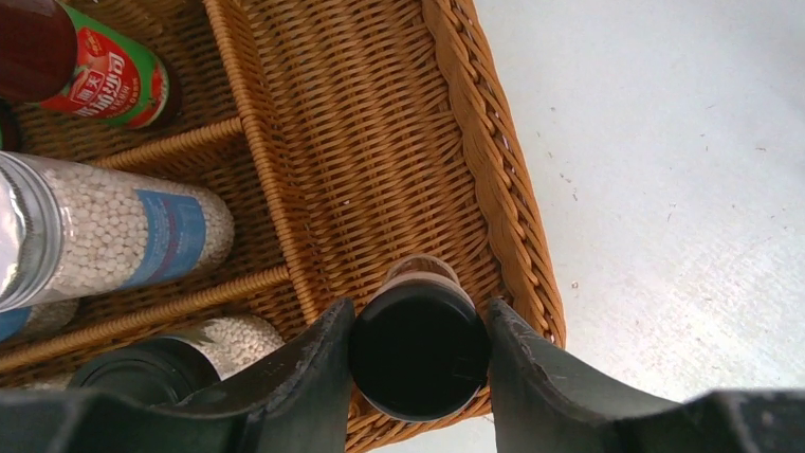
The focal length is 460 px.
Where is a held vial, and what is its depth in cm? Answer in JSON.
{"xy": [418, 364], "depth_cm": 12.9}
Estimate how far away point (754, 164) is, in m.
0.285
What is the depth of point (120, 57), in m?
0.237
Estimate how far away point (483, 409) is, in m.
0.239
